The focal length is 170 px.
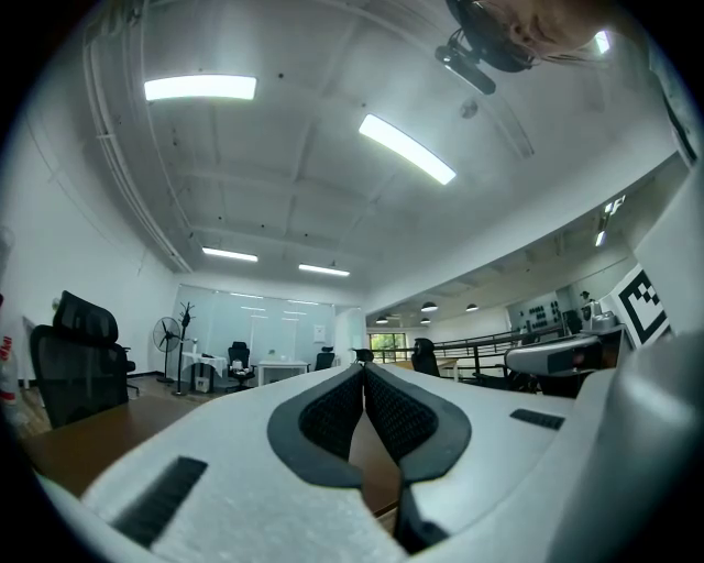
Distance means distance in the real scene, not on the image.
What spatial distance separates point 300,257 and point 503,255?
4720 mm

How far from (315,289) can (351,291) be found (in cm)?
121.5

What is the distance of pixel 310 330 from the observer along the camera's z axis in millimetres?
4389

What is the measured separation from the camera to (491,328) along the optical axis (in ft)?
19.474

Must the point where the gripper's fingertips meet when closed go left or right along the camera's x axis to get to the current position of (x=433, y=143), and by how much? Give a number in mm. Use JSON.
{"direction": "right", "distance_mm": 1162}

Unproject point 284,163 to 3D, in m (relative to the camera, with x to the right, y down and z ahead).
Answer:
(-1.211, -1.974, 2.281)

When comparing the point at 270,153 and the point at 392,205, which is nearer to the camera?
the point at 270,153

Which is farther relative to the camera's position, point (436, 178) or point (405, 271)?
point (405, 271)

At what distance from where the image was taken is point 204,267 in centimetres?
353.3

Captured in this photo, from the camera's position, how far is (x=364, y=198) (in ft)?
10.361

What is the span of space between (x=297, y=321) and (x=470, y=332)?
6.973m

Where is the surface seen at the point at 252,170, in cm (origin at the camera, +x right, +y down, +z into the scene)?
(-182.7, -193.9, 229.2)

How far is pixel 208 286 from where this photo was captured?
11.369 ft

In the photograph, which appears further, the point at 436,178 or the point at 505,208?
the point at 505,208

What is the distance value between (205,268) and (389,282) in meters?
5.084

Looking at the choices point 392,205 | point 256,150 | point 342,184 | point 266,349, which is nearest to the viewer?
point 256,150

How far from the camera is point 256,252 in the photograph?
13.955 feet

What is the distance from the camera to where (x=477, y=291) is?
6464 mm

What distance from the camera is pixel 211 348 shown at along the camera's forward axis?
3043 millimetres

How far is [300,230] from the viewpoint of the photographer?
3846 millimetres

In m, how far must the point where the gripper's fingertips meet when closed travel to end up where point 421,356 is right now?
1.603

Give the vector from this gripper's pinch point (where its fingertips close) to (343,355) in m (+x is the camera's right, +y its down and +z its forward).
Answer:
(-0.431, 2.207, 4.736)

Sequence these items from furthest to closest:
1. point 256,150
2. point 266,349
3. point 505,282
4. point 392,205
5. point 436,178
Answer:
point 505,282 > point 266,349 > point 392,205 > point 256,150 > point 436,178

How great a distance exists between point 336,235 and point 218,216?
9.496 ft

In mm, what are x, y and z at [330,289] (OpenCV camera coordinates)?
(-840, 236, 5124)

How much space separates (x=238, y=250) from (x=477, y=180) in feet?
19.251

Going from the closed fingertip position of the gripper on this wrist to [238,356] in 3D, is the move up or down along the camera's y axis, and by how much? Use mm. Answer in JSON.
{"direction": "down", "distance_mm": 1695}
